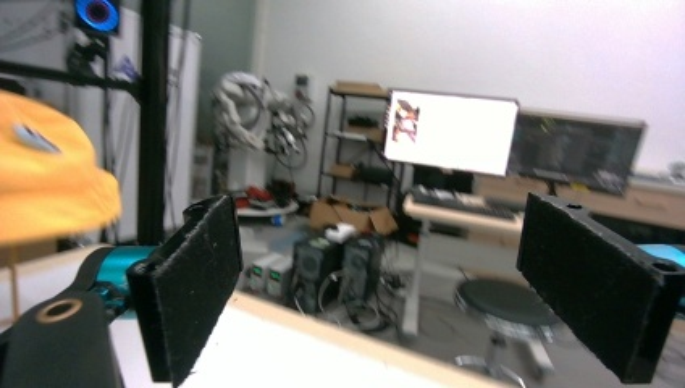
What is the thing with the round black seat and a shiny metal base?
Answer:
It is a stool.
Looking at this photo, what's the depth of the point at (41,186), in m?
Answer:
0.34 m
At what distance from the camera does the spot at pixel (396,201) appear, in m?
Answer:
3.06 m
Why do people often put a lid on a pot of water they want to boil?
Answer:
A lid keeps the heat in, so the water boils sooner.
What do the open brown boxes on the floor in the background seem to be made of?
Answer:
Cardboard
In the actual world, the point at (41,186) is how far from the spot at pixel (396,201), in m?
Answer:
2.82 m
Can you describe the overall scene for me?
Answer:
This looks like a cluttered lab or workshop seen from just above a pale tabletop, with black gripper fingers at both sides. Something orange-yellow is close by on the left. Farther back there are desks, electronics, cables, shelving and white robotic equipment.
